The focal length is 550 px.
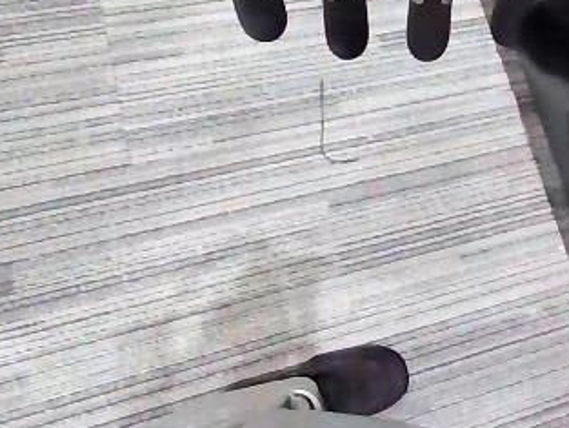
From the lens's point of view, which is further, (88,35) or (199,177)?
(88,35)

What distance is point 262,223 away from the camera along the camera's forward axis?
0.618 metres

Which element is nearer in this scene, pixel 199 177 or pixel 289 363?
pixel 289 363

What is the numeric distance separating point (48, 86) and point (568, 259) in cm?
61.4

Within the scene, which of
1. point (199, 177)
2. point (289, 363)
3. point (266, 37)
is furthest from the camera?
point (199, 177)

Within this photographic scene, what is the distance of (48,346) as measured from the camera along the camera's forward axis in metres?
0.603

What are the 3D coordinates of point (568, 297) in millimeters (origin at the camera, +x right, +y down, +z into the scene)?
(316, 96, 575)

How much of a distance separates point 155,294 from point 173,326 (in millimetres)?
38

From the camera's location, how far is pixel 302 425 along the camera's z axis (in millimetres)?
235

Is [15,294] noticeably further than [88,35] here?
No

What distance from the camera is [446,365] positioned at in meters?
0.568

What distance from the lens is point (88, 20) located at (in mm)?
693

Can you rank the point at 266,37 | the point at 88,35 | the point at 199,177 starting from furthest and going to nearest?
the point at 88,35
the point at 199,177
the point at 266,37

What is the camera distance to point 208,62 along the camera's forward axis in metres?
0.671

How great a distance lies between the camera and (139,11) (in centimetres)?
69.3

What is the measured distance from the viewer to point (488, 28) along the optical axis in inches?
26.21

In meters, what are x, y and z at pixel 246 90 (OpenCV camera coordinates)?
(-0.042, -0.145, 0.659)

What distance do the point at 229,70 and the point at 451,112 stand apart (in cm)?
26.8

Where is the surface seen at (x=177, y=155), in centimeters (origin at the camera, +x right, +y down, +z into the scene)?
(-11.3, -6.6, 64.3)

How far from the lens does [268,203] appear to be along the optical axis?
24.57 inches

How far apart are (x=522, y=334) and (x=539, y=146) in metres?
0.225

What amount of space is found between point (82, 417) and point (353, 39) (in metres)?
0.515

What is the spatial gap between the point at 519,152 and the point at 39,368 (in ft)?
1.805
